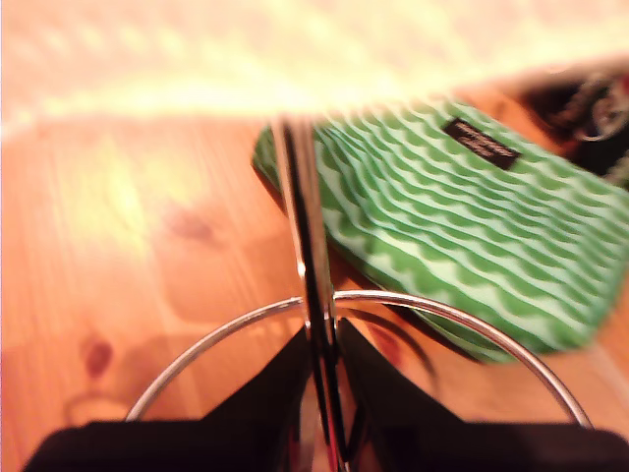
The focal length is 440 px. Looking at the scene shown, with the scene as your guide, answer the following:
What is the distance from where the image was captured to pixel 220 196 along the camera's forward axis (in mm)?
282

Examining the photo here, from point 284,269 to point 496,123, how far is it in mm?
180

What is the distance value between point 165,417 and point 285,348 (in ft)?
0.437

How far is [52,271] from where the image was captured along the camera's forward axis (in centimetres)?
24.3

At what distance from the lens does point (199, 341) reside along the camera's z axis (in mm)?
228

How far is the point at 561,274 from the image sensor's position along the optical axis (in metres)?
0.214

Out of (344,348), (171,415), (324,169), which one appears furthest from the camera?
(324,169)

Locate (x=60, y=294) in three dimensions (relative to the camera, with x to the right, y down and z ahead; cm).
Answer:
(-13.8, 3.0, 23.7)

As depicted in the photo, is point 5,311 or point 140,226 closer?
point 5,311

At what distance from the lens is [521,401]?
0.230m

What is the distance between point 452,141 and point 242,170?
0.142 meters

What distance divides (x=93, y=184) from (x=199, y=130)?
77 millimetres

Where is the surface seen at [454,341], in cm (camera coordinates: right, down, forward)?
(6.7, 5.2, 22.4)

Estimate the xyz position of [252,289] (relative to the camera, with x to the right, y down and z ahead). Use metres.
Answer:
(-0.039, 0.029, 0.249)

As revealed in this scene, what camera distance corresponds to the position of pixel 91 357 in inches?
8.71

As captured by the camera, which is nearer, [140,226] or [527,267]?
[527,267]

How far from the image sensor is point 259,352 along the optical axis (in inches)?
9.08

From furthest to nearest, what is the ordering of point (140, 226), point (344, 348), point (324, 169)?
point (140, 226), point (324, 169), point (344, 348)

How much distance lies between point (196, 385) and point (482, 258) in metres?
0.154

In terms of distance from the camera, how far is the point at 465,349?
0.226 meters

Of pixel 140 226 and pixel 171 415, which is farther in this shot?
pixel 140 226

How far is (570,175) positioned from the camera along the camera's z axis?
0.915ft

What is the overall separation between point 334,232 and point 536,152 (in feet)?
0.511
